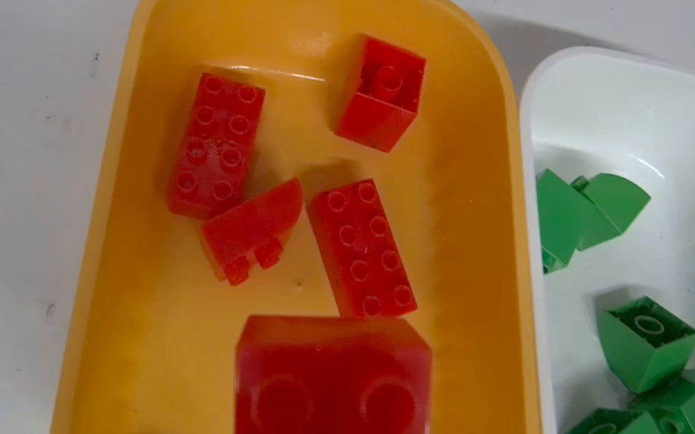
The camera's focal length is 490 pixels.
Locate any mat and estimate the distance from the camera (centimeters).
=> I can't find the mat in this picture.
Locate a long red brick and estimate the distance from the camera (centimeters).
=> x=331, y=405, 7.4 cm
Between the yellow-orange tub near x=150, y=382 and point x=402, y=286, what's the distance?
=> 11.8 cm
